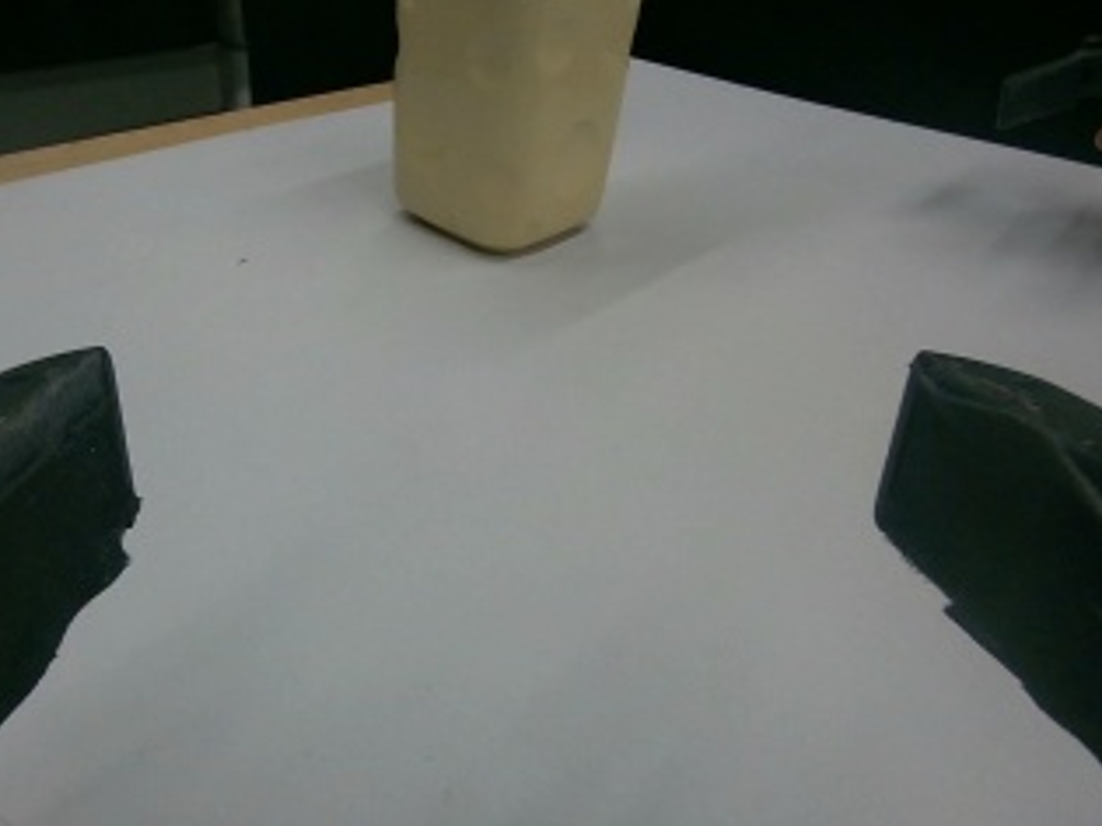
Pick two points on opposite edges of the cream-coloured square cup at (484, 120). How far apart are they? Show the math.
Real size: about 9.9 cm
Edge pixels: (393, 120), (617, 120)
Apparent size = 617 - 393 = 224 px
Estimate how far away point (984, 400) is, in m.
0.070
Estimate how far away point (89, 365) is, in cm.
7.4
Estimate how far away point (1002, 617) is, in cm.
6.9
